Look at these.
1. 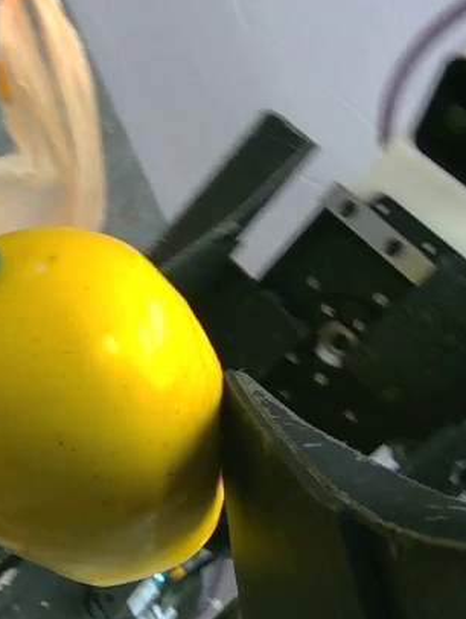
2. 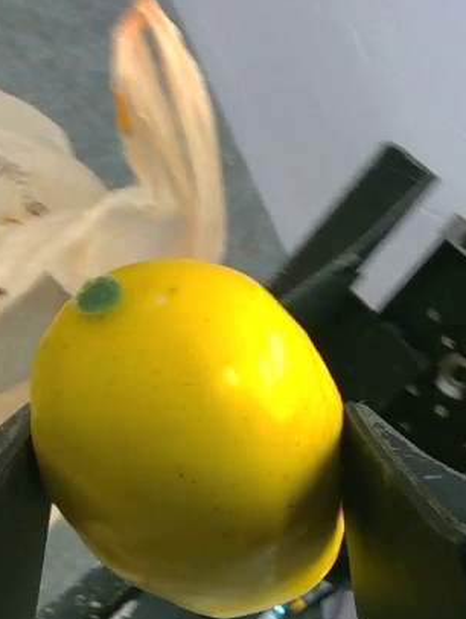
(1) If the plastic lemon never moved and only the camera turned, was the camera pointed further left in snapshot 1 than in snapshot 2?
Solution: no
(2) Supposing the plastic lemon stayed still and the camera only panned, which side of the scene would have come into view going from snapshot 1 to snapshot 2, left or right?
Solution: left
